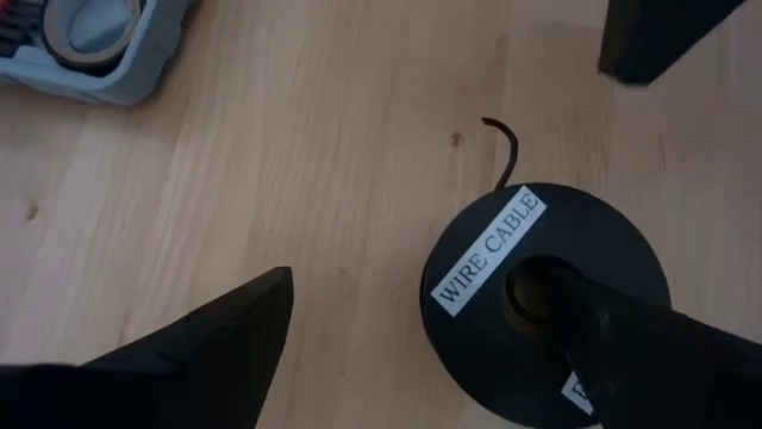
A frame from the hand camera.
**Question:** Where's the small black spool at column 508, row 368 relative to you, gripper frame, all three ways?
**Answer:** right: 0.9 inches, down: 0.7 inches and back: 0.5 inches

